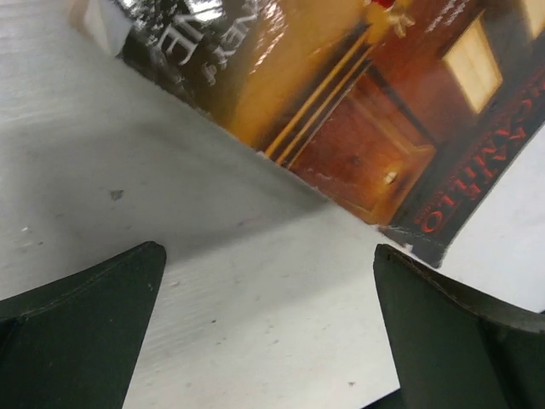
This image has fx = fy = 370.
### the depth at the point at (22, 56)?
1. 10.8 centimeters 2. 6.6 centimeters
1.

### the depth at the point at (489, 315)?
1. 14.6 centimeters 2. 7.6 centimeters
2.

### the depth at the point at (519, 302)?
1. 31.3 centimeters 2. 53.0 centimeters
1.

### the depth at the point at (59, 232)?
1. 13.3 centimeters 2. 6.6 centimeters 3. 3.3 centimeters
1.

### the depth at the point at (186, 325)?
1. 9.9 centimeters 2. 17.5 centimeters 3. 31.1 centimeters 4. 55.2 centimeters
2.

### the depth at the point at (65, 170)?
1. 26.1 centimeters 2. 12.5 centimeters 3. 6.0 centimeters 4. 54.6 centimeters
2.

